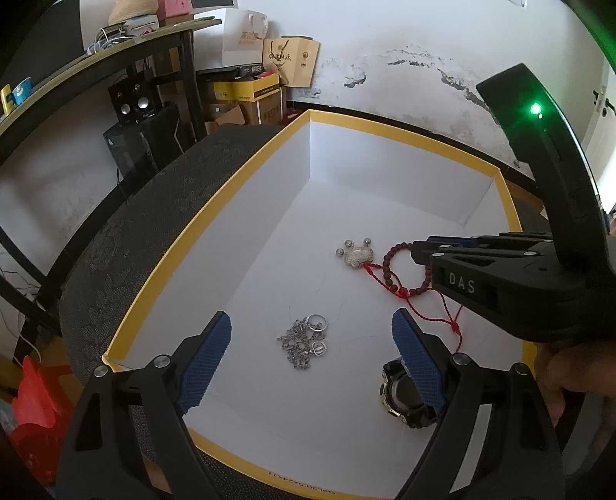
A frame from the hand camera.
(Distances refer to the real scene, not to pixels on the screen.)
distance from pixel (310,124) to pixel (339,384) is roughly 28.2 centimeters
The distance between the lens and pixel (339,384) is 17.7 centimeters.
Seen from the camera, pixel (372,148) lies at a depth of 25.6 centimeters.
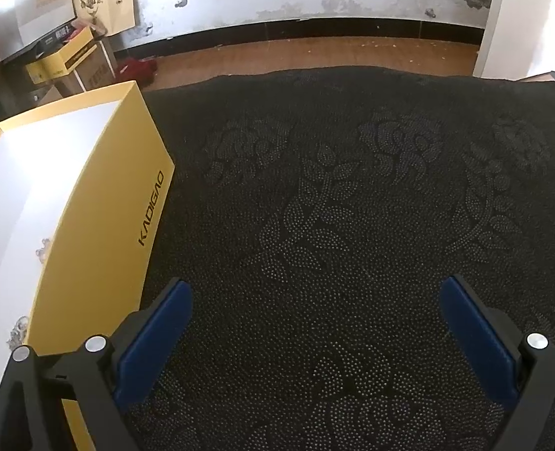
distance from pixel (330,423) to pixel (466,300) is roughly 14.2 centimeters
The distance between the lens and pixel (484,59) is 85.3 centimeters.
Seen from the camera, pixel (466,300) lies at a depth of 8.4 centimeters.
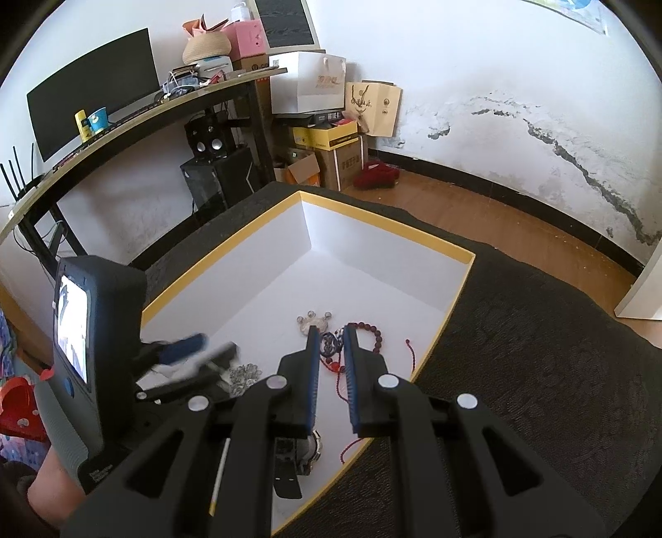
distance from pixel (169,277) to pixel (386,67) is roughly 156.0 centimeters
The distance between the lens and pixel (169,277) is 41.1 centimeters.
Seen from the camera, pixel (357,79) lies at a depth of 128.9 centimeters.
